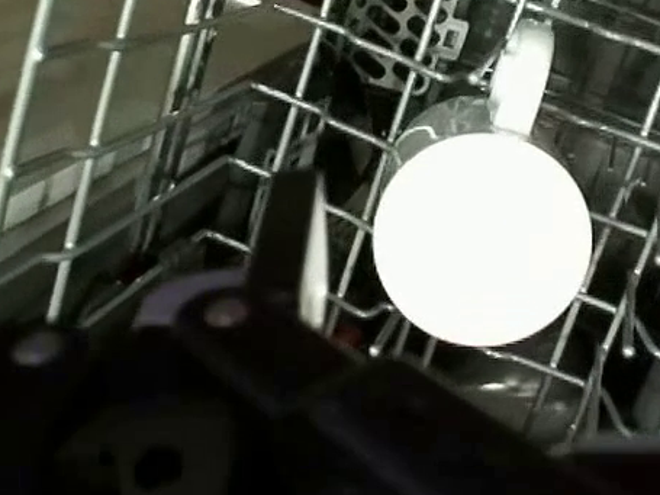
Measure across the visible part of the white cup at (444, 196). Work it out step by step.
Real size ≈ 7.4 cm
Endpoints: (375, 210), (567, 172)
Apparent size = √((567 − 375)² + (210 − 172)²) = 196 px
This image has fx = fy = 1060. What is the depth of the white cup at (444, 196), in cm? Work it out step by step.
Depth = focal length × real size ÷ apparent size = 1060 × 7.4 ÷ 196 = 40.0 cm
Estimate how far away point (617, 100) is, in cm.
52.5
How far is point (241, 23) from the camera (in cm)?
88.5
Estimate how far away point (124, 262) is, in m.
0.49
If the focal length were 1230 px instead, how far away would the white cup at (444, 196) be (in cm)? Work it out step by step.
Depth = focal length × real size ÷ apparent size = 1230 × 7.4 ÷ 196 = 46.4 cm
